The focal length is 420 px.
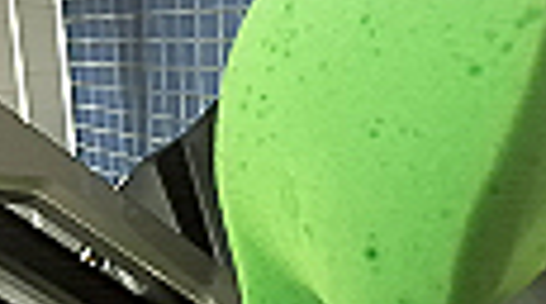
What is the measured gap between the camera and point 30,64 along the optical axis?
3.501 ft

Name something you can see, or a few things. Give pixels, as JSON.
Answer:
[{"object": "bright green sponge", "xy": [415, 154]}]

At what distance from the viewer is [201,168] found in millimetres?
502

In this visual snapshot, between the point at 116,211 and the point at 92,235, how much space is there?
21 millimetres

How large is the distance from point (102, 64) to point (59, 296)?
0.876m

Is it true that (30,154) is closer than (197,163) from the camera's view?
Yes

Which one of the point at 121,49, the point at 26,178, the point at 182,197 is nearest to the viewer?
the point at 26,178

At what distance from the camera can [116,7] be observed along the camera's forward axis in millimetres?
942

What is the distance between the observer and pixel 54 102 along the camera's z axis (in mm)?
1116

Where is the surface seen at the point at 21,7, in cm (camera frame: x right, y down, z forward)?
(-60.2, -34.8, 104.0)

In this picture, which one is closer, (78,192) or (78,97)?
(78,192)

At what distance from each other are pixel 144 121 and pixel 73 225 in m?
0.719

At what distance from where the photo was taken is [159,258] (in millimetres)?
267

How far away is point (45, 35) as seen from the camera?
108.4cm

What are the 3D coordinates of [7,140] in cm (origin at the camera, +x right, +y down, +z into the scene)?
(-15.9, -0.7, 25.9)

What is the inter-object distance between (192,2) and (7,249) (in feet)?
2.141

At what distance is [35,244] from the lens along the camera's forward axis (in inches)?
9.62

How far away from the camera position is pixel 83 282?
9.65 inches
